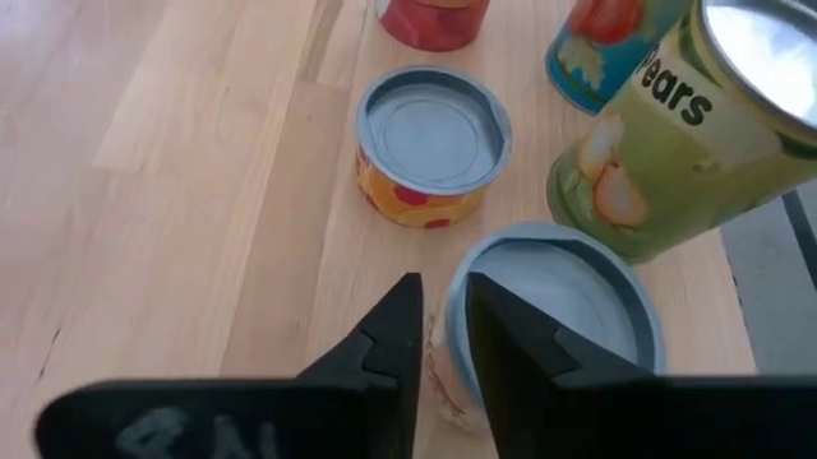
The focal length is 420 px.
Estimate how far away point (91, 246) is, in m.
0.20
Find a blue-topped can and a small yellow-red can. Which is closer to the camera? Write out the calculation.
Blue-topped can: pixel (557, 296), depth ≈ 12.8 cm
Small yellow-red can: pixel (434, 148), depth ≈ 16.9 cm
Depths: 12.8 < 16.9
Answer: blue-topped can
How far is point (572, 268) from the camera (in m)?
0.13
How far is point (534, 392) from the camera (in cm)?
6.3
